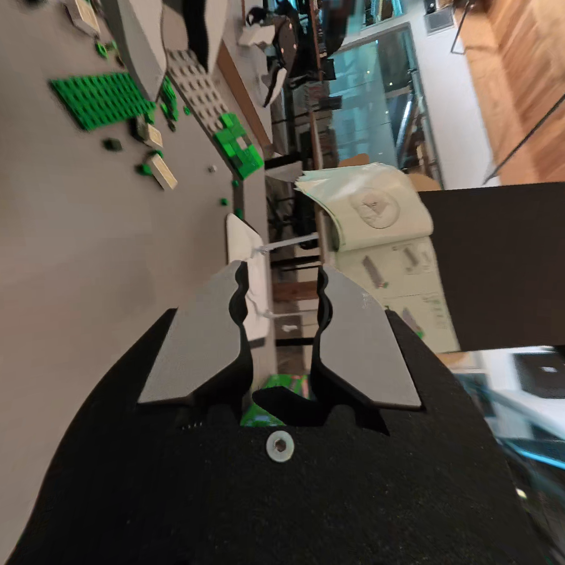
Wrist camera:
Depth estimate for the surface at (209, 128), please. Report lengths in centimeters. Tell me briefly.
Approximately 15cm.
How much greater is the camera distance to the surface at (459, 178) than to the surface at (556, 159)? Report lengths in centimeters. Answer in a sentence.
The surface at (459, 178) sits 66cm further back.
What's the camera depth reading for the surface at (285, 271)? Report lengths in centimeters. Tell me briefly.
Estimated at 337cm.
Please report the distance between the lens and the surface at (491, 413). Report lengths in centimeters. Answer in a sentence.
I'd say 320cm.
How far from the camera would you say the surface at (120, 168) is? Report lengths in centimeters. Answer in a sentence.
The surface at (120, 168) sits about 22cm away.
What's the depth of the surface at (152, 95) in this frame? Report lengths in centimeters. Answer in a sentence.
It's about 14cm away.
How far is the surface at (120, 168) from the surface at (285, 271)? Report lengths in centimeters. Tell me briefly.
approx 315cm
